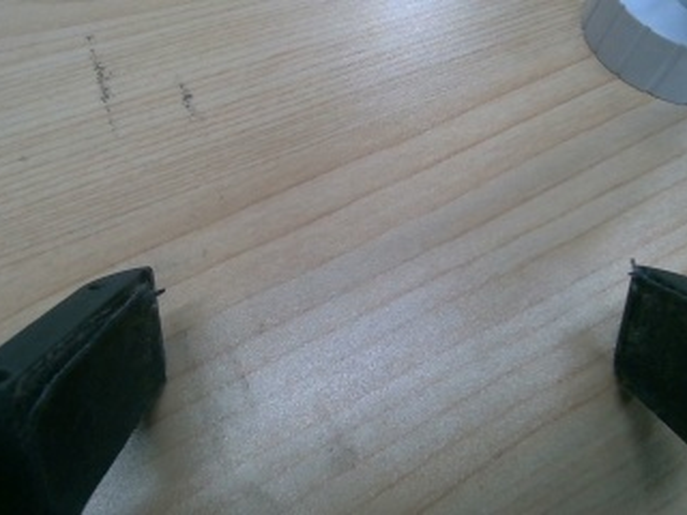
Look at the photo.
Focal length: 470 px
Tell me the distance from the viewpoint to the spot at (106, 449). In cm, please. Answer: ~7.0 centimetres
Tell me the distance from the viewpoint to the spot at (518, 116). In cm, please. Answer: ~12.6 centimetres
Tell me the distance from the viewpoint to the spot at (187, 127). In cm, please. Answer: ~12.4 centimetres
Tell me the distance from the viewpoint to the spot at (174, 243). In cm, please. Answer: ~10.9 centimetres
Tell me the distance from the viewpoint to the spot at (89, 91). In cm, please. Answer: ~13.0 centimetres
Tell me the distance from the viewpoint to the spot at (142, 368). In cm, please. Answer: ~7.9 centimetres
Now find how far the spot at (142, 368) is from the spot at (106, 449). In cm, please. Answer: ~1.4 centimetres
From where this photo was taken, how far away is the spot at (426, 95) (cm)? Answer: ~12.9 centimetres
